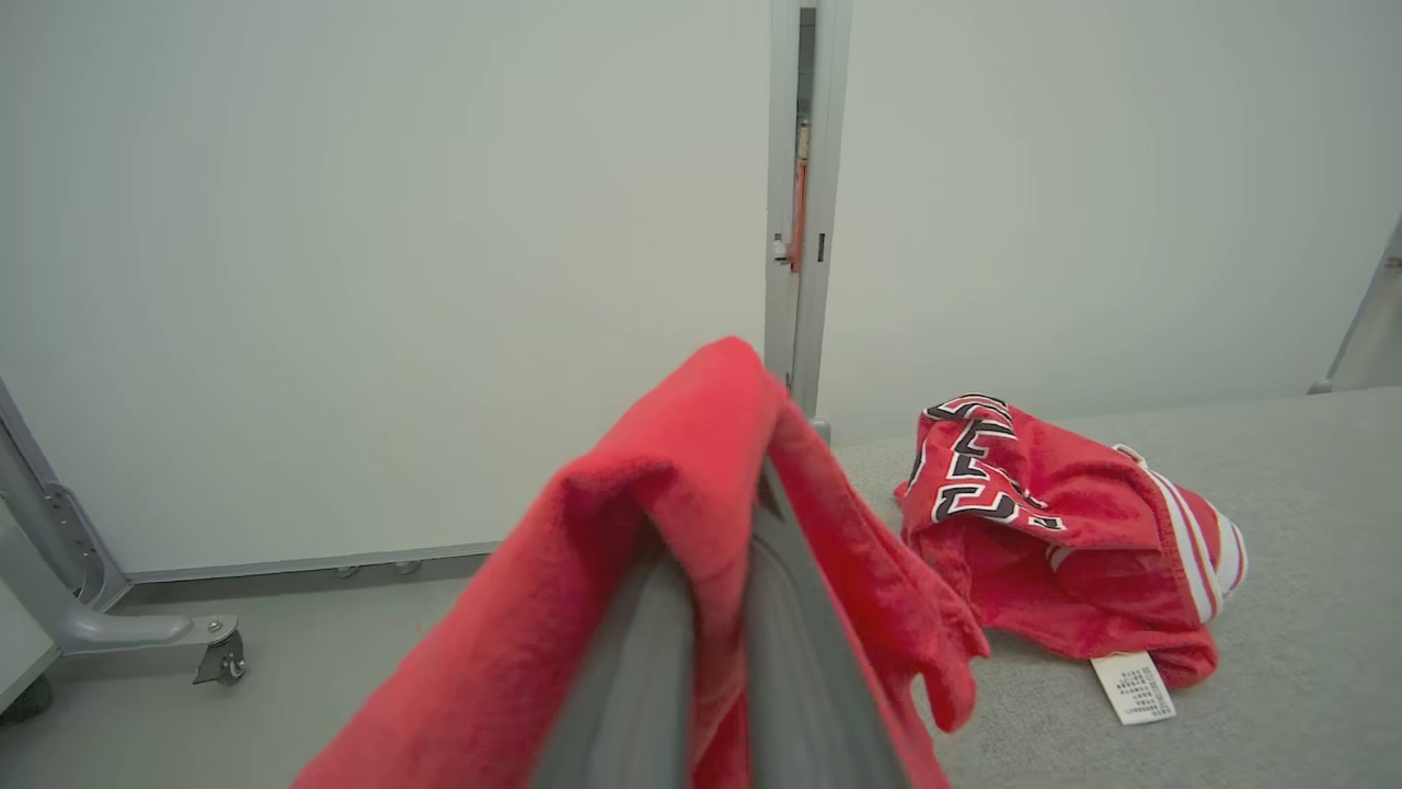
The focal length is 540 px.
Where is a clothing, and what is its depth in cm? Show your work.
Position in the image: (1092, 557)
Endpoints: (907, 480), (1225, 600)
Size in the image = √((1225 - 907)² + (600 - 480)²) = 340 px
Physical size ≈ 16.5 cm
Depth = focal length · physical size / size in the image = 540 · 16.5 / 340 = 26.2 cm
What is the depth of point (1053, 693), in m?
0.256
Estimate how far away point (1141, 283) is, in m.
0.746
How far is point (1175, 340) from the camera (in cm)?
79.1
